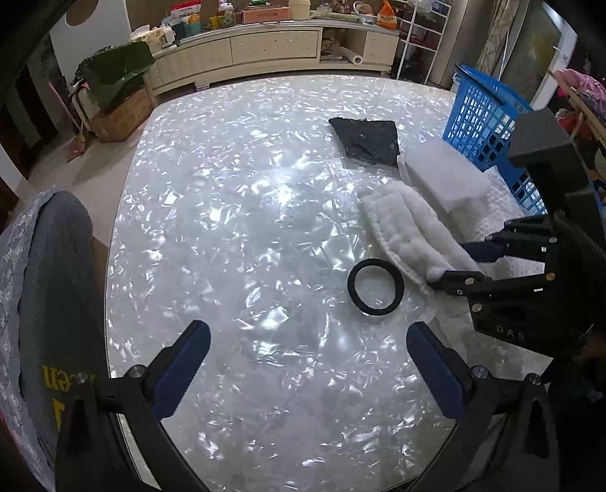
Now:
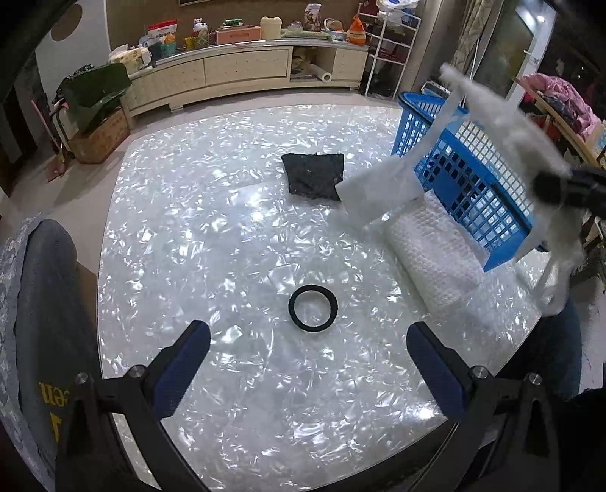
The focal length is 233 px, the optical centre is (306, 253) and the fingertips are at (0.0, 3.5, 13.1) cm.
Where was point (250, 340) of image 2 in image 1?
[298, 325]
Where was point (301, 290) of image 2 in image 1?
[362, 265]
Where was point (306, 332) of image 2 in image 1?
[368, 317]
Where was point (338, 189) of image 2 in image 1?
[403, 157]
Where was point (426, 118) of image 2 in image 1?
[489, 90]
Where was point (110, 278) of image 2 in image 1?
[124, 247]
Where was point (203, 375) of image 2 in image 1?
[234, 370]
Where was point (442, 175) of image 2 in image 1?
[504, 152]
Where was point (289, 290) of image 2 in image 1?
[347, 265]
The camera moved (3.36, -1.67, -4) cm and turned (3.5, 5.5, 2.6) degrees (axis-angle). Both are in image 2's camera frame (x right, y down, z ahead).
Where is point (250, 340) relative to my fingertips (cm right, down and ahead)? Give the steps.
Same point in image 1: (298, 325)
Lens distortion: too large to triangulate
Depth by eye ~ 20.4 cm
Right of the camera ~ -5.2 cm
Down from the camera ~ 8.2 cm
Offset = (right, down, depth) - fingertips = (-5.2, 8.2, 20.4) - (0.0, 3.5, 13.1) = (-5.2, 4.7, 7.3) cm
Would the fingertips close on that exact spot? no
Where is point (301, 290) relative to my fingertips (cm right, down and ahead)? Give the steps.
Same point in image 1: (362, 265)
Lens distortion: small
With the camera's turn undone = (362, 265) rotated by (-3.5, -5.5, -2.6) degrees = (340, 277)
Disparity in x = 340 - 301 = 39 px
Pixels from centre = 340 - 306 = 34 px
Depth = (focal length * move right - pixels from centre * move ahead) / disparity = (233 * 3.36 - 34 * (-4)) / 39 = (782.88 - (-136)) / 39 = 918.88 / 39 = 23.6 cm
Right of the camera = (x - centre x) * depth / focal length = (301 - 306) * 23.6 / 233 = -0.5 cm
Down from the camera = (y - centre y) * depth / focal length = (290 - 253) * 23.6 / 233 = 3.7 cm
Offset = (right, down, depth) - fingertips = (-0.5, 3.7, 23.6) - (0.0, 3.5, 13.1) = (-0.5, 0.2, 10.5) cm
Would the fingertips close on that exact spot? no
